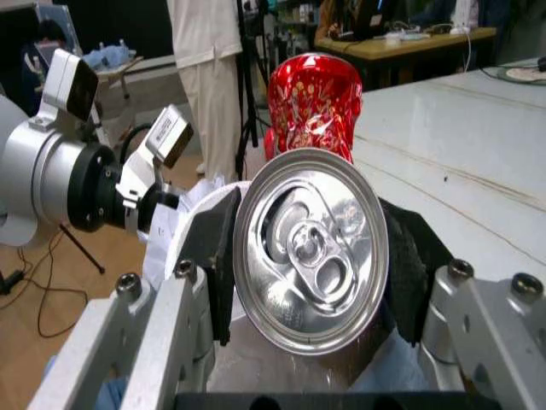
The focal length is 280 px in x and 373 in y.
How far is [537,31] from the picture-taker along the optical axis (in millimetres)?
2201

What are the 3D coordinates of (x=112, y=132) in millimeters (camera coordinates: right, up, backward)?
(-1580, 546, -2745)

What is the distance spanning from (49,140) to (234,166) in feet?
3.655

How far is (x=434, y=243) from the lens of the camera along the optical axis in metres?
0.094

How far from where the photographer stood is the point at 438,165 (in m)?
0.430

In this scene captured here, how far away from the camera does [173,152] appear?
269 mm

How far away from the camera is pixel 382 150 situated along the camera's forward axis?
1.636 feet

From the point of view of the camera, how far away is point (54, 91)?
25.0 cm

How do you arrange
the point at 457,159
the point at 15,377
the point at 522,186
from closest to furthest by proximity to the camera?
1. the point at 522,186
2. the point at 457,159
3. the point at 15,377

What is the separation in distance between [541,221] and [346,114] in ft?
1.021

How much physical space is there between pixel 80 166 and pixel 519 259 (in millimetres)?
430

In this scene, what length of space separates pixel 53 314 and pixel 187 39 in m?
1.288

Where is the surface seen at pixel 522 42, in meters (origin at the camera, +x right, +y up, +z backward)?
(2.141, 1.035, -2.316)

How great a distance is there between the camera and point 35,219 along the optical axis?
26.6 cm

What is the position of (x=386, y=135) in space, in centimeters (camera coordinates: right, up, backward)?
(23.3, 10.6, -55.2)

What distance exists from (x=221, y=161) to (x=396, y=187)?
1.030m

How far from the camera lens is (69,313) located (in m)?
1.446

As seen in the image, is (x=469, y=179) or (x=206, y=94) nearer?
(x=469, y=179)

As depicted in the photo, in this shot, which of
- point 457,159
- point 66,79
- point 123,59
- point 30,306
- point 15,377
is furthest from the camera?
point 123,59

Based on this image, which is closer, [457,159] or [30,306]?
[457,159]

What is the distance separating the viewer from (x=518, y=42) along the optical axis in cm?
234.5

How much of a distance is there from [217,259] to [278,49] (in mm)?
3221

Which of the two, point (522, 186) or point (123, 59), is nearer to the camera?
point (522, 186)
